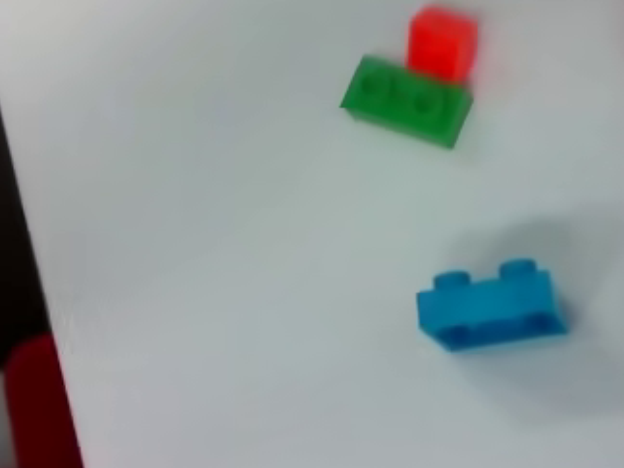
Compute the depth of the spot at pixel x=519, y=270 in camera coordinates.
27.1 centimetres
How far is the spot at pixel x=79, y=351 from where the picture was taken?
33.5 centimetres
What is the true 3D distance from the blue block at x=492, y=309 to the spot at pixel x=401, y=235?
5.1 centimetres
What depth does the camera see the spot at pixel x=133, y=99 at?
35.1 centimetres
